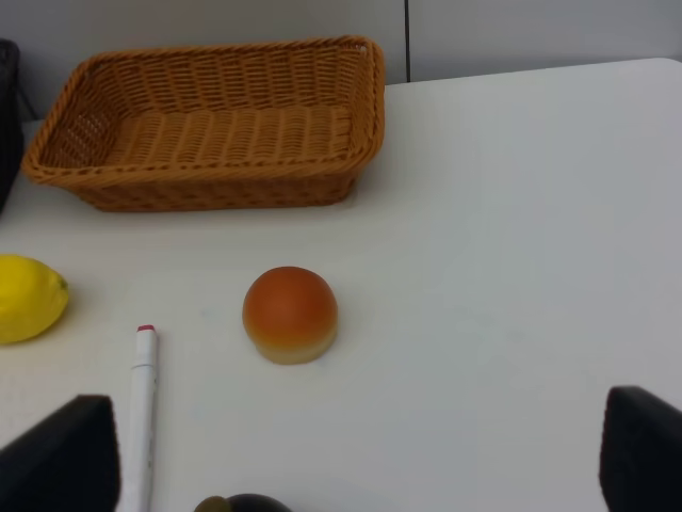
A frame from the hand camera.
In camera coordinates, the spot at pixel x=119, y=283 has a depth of 0.504 m.
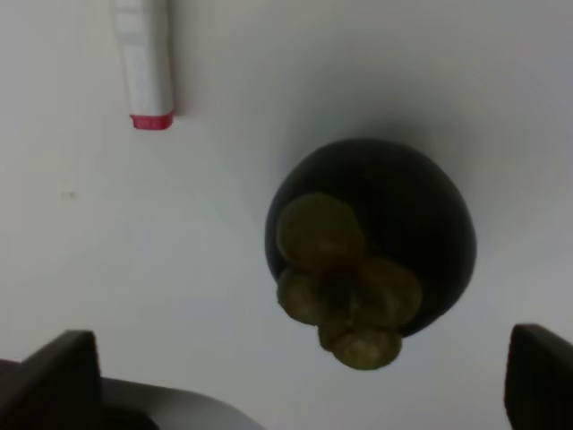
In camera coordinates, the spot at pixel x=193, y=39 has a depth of 0.181 m.
